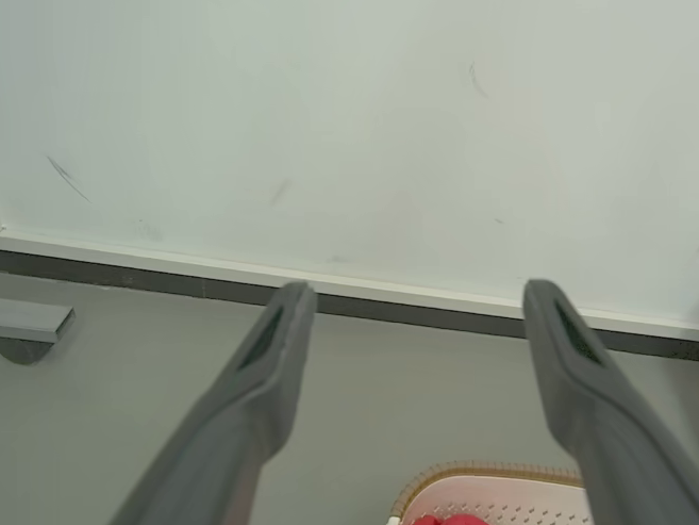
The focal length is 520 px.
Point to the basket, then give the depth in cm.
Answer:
[513,501], 45.5 cm

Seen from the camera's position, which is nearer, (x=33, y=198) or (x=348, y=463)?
(x=348, y=463)

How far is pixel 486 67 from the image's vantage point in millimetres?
547

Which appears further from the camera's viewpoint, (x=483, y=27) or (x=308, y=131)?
(x=308, y=131)

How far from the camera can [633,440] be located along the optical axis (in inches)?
2.65

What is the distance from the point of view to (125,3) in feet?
1.849

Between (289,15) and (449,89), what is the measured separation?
0.612 ft

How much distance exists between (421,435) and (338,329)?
0.667ft

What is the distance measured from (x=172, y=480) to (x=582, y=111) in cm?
60.3

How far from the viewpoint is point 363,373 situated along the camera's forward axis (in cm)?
71.5

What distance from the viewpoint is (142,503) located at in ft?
0.213

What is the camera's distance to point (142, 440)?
2.028 feet

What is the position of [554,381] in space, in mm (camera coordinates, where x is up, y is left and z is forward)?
(-20, -34, 83)

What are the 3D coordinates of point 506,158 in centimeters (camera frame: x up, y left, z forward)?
(12.6, -19.0, 60.8)

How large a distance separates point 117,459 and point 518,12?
0.644m

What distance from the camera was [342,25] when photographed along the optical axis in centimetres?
54.3

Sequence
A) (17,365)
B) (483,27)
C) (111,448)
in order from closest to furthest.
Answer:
(483,27) → (111,448) → (17,365)

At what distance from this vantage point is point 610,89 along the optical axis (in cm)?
54.2
